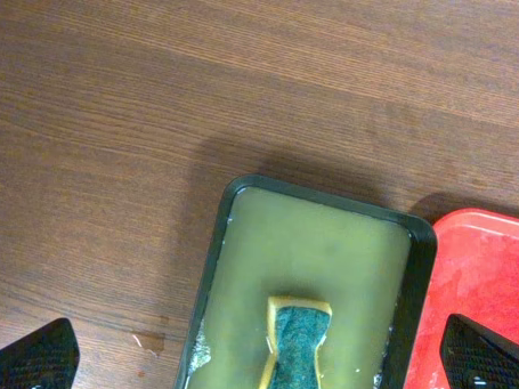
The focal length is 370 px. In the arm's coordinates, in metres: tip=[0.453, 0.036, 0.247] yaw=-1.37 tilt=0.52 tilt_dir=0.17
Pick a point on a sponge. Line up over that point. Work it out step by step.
Sponge: pixel (298, 315)
Spot straight below the gripper: (255, 260)
Gap right in the picture ≈ 0.037 m
Gap up in the picture ≈ -0.044 m
Picture right, in the arm's axes = (cos(yaw), sin(yaw)) = (cos(-1.37), sin(-1.37)) = (0.199, -0.980)
Picture up, in the arm's axes = (-sin(yaw), cos(yaw)) = (0.980, 0.199)
Move = gap right * picture right + gap up * picture up = 0.037 * (0.199, -0.980) + (-0.044) * (0.980, 0.199) = (-0.036, -0.045) m
Goal = tip + move = (0.453, 0.036) + (-0.036, -0.045) = (0.417, -0.009) m
Distance to move = sqrt((-0.036)^2 + (-0.045)^2) = 0.058 m
Lined up already (within 0.02 m)? 0.058 >= 0.02, so no
